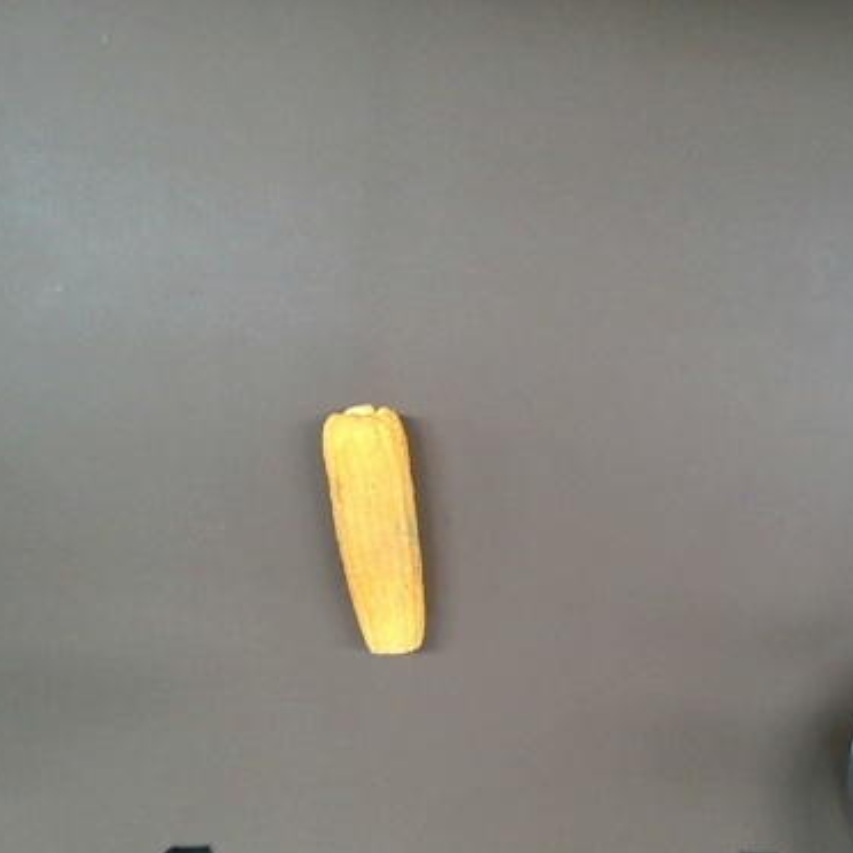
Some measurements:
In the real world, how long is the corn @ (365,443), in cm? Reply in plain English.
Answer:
About 15.5 cm, I think.
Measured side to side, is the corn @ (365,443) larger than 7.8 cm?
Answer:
No.
